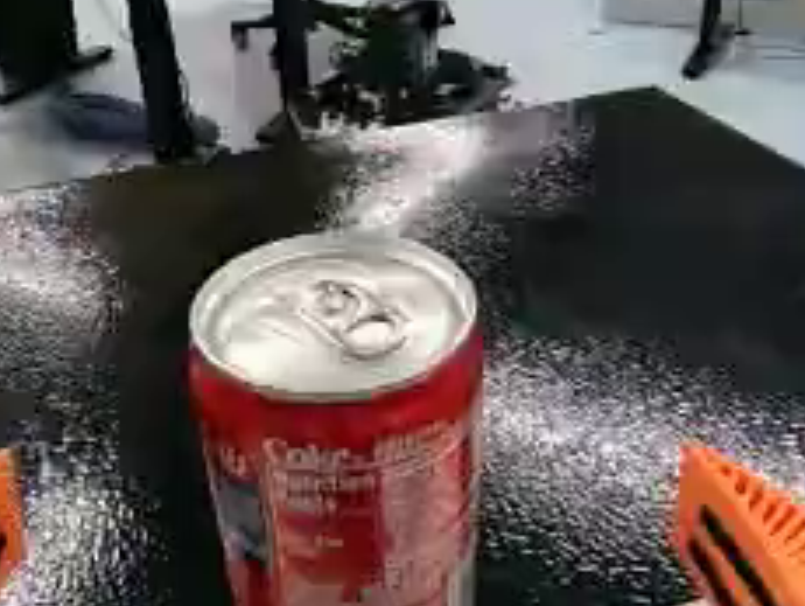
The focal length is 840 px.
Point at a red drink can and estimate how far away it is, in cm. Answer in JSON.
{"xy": [344, 481], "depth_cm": 14.8}
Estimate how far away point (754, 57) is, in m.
3.064
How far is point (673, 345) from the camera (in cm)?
31.1
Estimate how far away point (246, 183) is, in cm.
44.5
